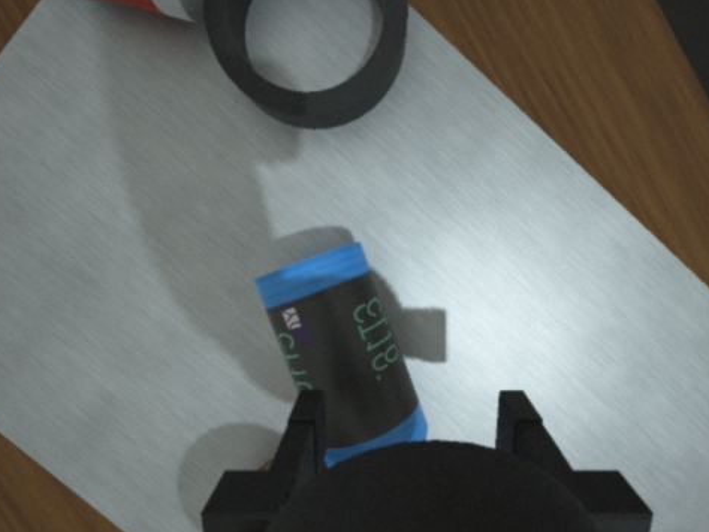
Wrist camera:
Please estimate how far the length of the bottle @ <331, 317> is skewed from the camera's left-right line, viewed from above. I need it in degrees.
70

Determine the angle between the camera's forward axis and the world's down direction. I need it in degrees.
6

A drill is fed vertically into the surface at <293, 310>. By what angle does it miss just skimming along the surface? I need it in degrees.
72

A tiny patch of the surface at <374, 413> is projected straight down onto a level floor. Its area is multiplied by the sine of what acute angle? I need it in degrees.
72

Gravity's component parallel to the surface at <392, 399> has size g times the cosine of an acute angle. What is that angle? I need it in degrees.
49

